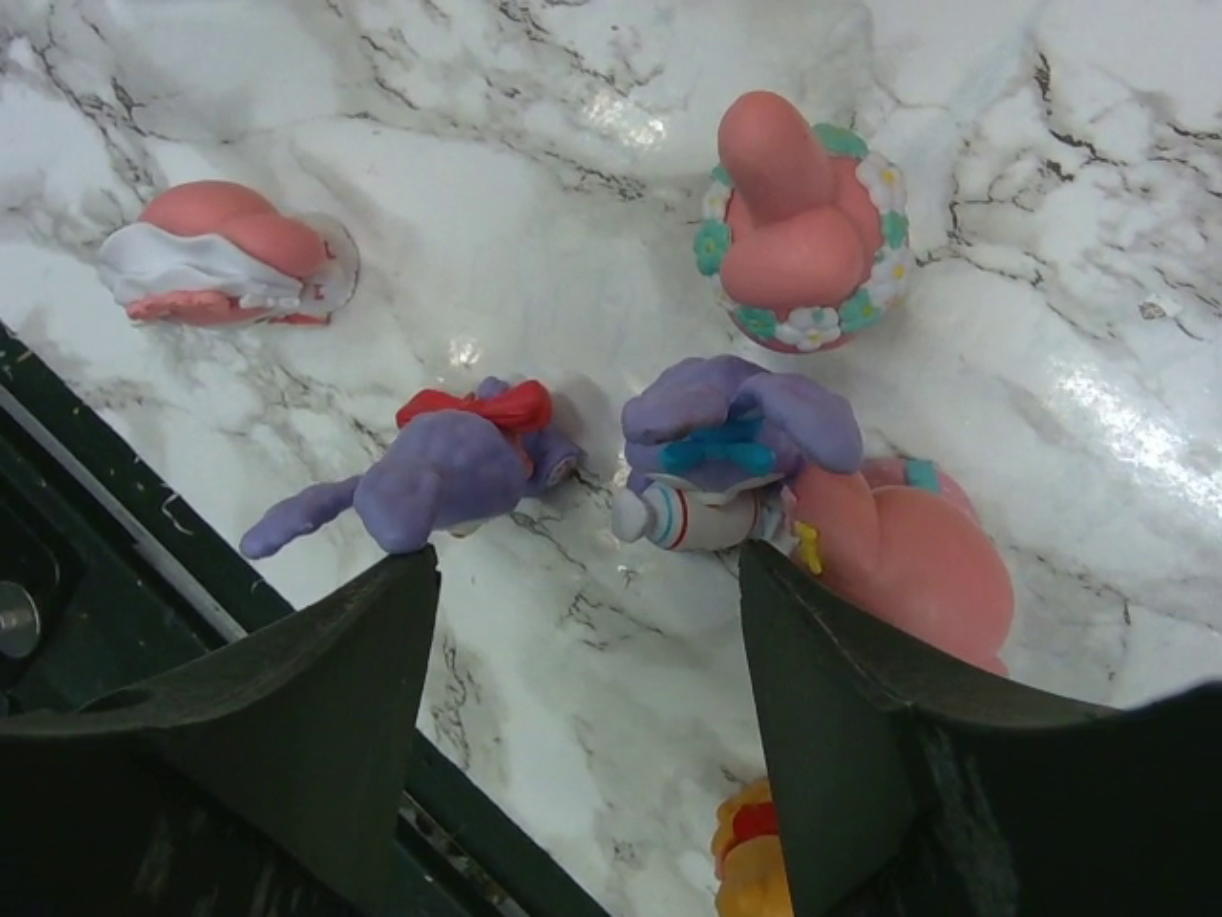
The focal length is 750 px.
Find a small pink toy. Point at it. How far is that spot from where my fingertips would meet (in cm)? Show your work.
Where the fingertips would meet: at (585, 562), depth ≈ 14.9 cm
Small pink toy: at (210, 256), depth ≈ 18.0 cm
Ahead = object depth - fingertip depth = 18.0 - 14.9 = 3.1 cm
Right of the fingertips ≈ -9.2 cm
Down from the fingertips ≈ -6.9 cm
Straight-line distance = sqrt(ahead^2 + right^2 + down^2) = sqrt(3.1^2 + (-9.2)^2 + (-6.9)^2) = 11.9 cm
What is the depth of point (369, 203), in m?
0.226
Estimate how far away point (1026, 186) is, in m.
0.169
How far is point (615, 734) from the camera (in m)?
0.215
